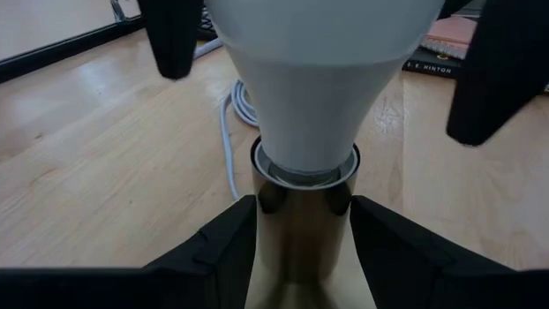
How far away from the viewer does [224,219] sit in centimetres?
8.2

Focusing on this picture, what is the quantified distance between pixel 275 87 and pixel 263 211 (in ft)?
0.18

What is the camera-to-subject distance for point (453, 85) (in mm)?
318

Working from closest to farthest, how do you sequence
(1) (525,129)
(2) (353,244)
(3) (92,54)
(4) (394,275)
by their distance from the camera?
(4) (394,275), (2) (353,244), (1) (525,129), (3) (92,54)

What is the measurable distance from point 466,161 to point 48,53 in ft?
1.72

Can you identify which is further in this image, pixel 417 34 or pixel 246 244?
pixel 246 244

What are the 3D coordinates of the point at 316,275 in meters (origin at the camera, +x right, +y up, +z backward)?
(0.019, -0.056, -0.131)

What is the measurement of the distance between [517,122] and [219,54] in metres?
0.36

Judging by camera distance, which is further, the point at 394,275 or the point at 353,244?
the point at 353,244

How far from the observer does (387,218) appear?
0.271 feet

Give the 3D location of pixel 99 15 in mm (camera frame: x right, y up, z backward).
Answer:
(-366, 290, -598)

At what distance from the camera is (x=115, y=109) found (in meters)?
0.29

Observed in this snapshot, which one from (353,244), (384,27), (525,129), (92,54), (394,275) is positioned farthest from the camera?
(92,54)

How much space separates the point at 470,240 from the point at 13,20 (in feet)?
2.71

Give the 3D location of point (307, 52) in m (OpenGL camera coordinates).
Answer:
(0.006, 0.019, -0.053)

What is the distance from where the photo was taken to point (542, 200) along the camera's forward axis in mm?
182

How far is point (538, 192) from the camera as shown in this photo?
0.19m

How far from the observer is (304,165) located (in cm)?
8.2

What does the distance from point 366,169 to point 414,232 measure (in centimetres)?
14.1

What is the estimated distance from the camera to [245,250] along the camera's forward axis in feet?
0.27

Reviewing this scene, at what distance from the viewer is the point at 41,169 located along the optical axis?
0.726 ft

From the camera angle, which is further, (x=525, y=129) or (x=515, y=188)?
(x=525, y=129)

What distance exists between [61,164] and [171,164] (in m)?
0.09
